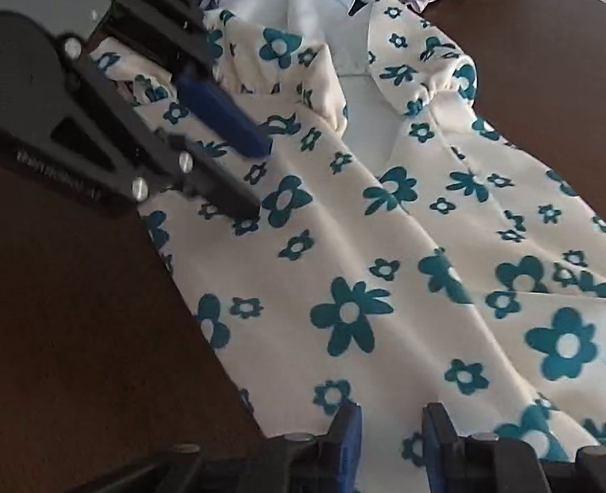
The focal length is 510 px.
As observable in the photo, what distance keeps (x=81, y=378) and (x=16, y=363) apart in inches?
1.60

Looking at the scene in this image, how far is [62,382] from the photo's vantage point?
0.217m

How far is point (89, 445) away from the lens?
195 millimetres

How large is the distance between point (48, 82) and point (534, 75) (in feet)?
1.304

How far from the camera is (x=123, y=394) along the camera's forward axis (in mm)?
212

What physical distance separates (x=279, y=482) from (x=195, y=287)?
168mm

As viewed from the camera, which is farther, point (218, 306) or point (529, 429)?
point (218, 306)

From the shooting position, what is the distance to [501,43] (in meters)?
0.446

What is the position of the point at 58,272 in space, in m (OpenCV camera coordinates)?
(-0.138, 0.011, 0.264)

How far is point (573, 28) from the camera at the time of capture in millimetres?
493

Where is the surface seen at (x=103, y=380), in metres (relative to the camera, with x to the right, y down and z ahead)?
(-0.093, 0.058, 0.217)

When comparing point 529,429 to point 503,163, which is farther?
point 503,163

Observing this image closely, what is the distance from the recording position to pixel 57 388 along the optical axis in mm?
215

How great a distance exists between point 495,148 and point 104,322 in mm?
246

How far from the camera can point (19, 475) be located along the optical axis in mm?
184

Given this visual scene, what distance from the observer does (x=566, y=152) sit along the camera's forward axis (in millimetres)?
334

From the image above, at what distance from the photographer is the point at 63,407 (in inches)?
8.19

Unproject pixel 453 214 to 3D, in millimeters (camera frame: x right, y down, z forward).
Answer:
(79, -18, 263)

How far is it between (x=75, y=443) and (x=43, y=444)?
17mm

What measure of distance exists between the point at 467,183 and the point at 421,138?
0.044 metres

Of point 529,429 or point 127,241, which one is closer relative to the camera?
point 529,429
